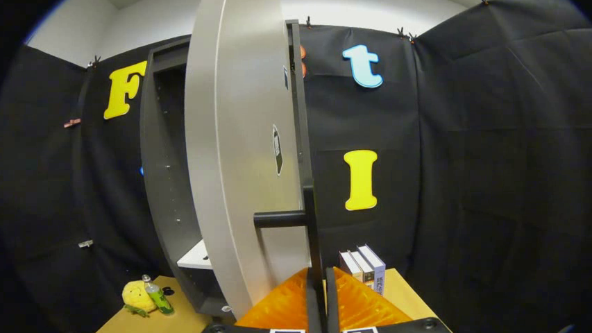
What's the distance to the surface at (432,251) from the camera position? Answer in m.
0.900
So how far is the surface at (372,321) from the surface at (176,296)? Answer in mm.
1001
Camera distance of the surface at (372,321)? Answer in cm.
6.7
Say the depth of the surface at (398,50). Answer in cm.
94.2
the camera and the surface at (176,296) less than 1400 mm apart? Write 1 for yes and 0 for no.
1
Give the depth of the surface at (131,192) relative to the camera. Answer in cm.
81.8
